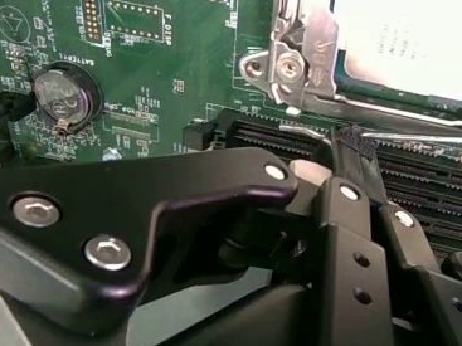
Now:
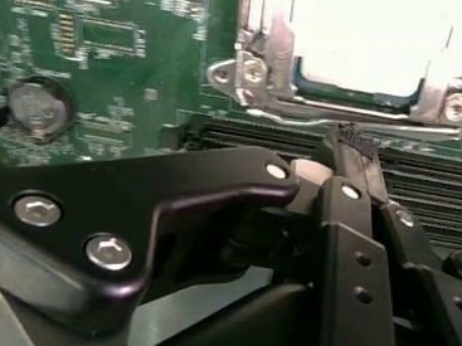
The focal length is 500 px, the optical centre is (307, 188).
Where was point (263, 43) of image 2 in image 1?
[301, 33]
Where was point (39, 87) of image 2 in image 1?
[62, 74]
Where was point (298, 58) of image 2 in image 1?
[341, 52]
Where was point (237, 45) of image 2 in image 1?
[272, 35]
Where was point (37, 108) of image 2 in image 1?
[60, 97]
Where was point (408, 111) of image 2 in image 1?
out of view
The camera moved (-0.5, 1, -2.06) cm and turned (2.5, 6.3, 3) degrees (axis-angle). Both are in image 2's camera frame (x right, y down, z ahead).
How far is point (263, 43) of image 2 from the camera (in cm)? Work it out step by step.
Match in image 1: (301, 33)
Lens distortion: small
Corrected for the turn = (301, 33) rotated by (-2.5, -6.3, -3) degrees = (239, 57)
Disparity in x = 239 - 263 = -24 px
Pixels from centre = 239 - 307 = -68 px
Depth = (focal length · move right - pixels from centre · move ahead) / disparity = (500 · (-0.5) - (-68) · (-2.06)) / (-24) = (-250 - 140.08) / (-24) = -390.08 / (-24) = 16.3 cm
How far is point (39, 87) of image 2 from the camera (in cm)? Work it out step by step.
Match in image 1: (62, 74)
Lens distortion: small
Corrected for the turn = (62, 74) rotated by (-2.5, -6.3, -3) degrees = (-13, 105)
Disparity in x = -13 - 39 = -52 px
Pixels from centre = -13 - 307 = -320 px
Depth = (focal length · move right - pixels from centre · move ahead) / disparity = (500 · (-0.5) - (-320) · (-2.06)) / (-52) = (-250 - 659.2) / (-52) = -909.2 / (-52) = 17.5 cm
